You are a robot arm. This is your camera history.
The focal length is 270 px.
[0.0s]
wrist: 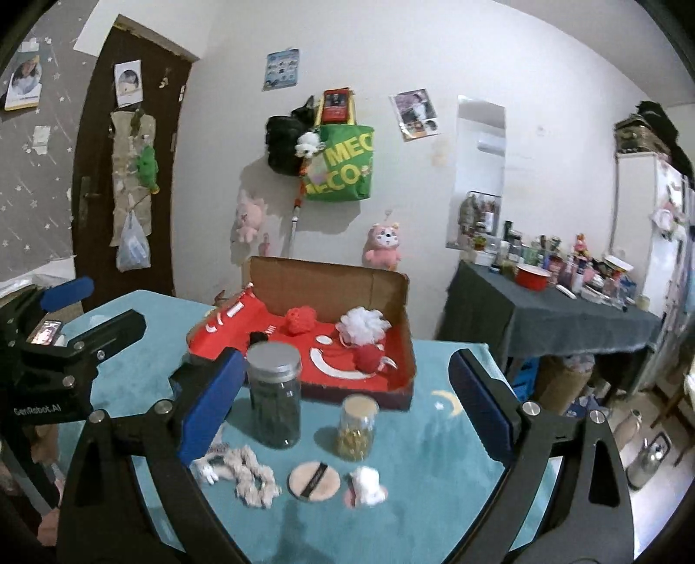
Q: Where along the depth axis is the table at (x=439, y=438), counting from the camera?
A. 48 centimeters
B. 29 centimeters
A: B. 29 centimeters
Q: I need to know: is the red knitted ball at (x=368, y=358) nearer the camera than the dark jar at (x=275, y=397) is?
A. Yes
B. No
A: B. No
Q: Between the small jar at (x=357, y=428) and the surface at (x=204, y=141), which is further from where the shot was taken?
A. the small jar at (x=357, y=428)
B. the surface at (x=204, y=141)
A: B. the surface at (x=204, y=141)
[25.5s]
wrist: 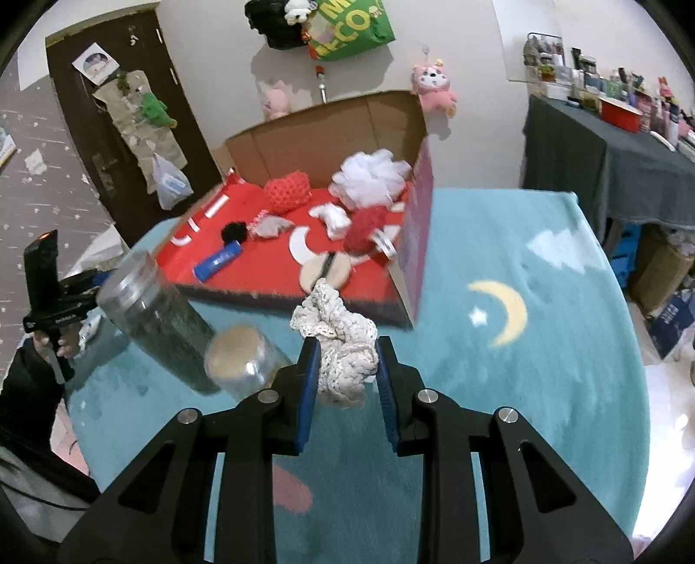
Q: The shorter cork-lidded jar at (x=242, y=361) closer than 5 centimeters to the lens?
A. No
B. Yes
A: A. No
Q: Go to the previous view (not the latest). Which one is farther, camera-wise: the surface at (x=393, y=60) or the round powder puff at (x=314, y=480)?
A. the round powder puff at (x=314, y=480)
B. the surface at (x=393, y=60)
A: B. the surface at (x=393, y=60)
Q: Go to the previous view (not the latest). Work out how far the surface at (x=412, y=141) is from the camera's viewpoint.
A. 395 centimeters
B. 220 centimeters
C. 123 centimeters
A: C. 123 centimeters
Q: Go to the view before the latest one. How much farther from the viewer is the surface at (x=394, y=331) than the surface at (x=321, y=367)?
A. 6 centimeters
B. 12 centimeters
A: B. 12 centimeters
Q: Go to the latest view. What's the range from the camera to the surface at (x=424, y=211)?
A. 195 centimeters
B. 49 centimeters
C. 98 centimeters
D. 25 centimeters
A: D. 25 centimeters
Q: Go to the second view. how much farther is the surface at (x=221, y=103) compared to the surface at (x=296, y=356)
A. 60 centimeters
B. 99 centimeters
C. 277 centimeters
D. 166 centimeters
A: B. 99 centimeters
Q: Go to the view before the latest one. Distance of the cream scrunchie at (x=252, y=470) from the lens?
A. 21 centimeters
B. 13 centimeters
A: A. 21 centimeters
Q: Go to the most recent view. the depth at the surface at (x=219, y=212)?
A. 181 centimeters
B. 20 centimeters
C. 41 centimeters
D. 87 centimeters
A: C. 41 centimeters
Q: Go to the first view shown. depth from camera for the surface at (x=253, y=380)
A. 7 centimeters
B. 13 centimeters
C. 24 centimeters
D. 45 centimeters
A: C. 24 centimeters
